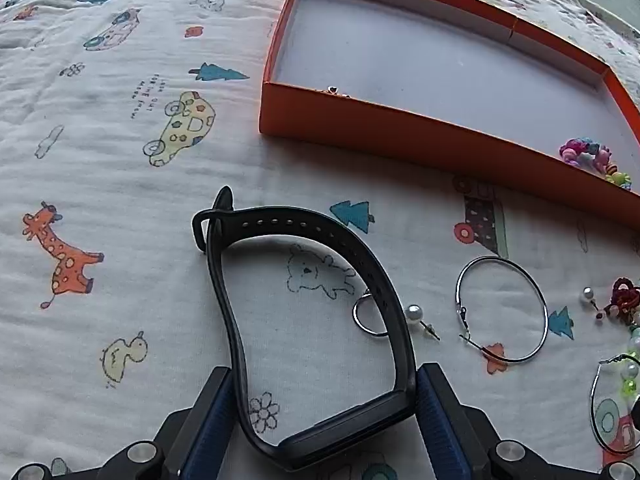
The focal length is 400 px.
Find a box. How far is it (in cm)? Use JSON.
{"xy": [381, 61], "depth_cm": 22.5}
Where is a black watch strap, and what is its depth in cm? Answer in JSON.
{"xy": [229, 226], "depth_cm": 14.5}
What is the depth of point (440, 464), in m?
0.090
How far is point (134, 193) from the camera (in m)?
0.151
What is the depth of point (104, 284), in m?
0.131
